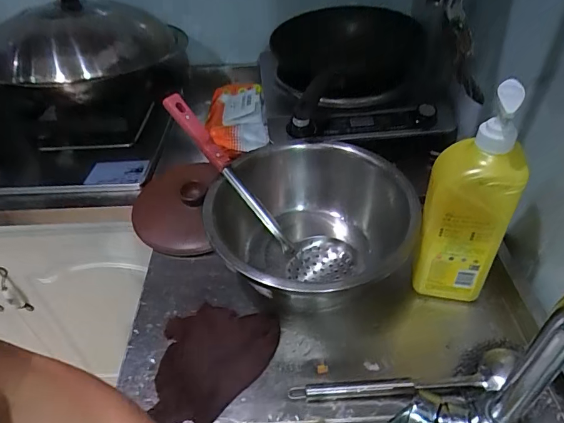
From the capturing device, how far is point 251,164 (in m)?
0.638

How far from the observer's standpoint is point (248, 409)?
1.470 ft

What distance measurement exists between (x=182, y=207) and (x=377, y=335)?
1.132 ft

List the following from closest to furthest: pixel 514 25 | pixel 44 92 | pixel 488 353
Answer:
pixel 488 353 → pixel 514 25 → pixel 44 92

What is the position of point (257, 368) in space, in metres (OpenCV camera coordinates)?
(-0.028, 0.183, 0.479)

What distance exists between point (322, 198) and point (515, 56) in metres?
0.362

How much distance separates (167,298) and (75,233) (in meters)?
0.296

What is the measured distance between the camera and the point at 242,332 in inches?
19.79

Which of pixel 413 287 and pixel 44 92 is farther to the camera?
pixel 44 92

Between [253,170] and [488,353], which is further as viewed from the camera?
[253,170]

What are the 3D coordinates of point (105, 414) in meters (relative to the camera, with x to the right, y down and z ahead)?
(-0.124, 0.142, 0.291)

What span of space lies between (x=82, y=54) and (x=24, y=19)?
10.6 cm

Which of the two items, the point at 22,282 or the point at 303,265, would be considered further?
the point at 22,282

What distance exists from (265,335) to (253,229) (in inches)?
6.08

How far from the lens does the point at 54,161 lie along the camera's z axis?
786 mm

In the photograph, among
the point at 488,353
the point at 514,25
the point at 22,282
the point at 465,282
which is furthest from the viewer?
the point at 22,282

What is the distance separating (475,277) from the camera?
19.45 inches

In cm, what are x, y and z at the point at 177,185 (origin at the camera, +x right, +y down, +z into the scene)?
(-16.6, -4.1, 65.4)

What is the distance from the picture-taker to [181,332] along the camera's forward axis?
0.508 m

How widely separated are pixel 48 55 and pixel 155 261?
38.6 centimetres

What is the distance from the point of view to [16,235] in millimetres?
734

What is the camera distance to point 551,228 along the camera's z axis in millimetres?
477

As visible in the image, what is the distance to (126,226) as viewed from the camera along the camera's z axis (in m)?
0.712
